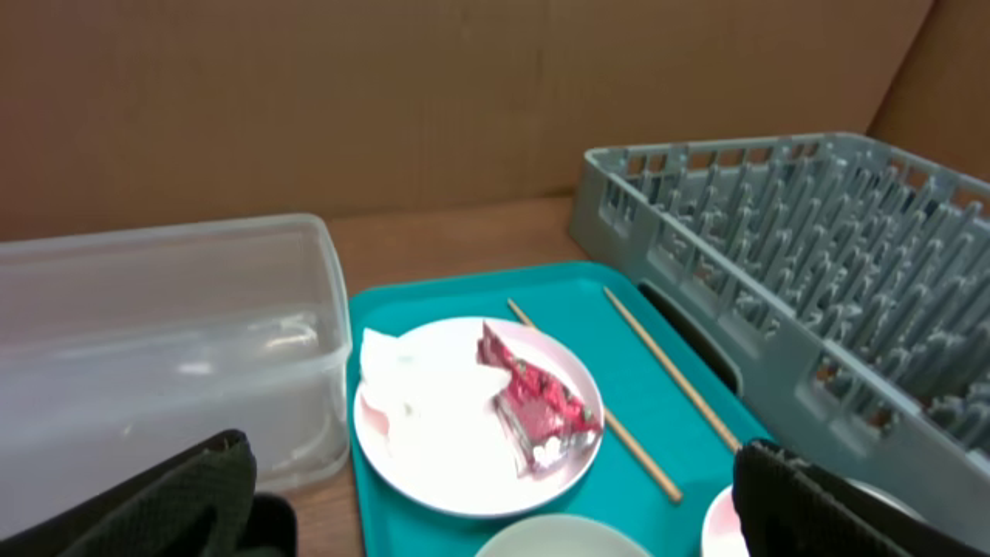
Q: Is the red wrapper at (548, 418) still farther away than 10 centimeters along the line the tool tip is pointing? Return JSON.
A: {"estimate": true}
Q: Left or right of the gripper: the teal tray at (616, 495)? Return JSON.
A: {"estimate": "right"}
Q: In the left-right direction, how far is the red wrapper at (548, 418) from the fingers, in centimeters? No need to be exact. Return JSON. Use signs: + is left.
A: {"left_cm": -4}
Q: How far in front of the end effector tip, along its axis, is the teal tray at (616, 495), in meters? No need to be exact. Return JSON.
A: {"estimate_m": 0.17}
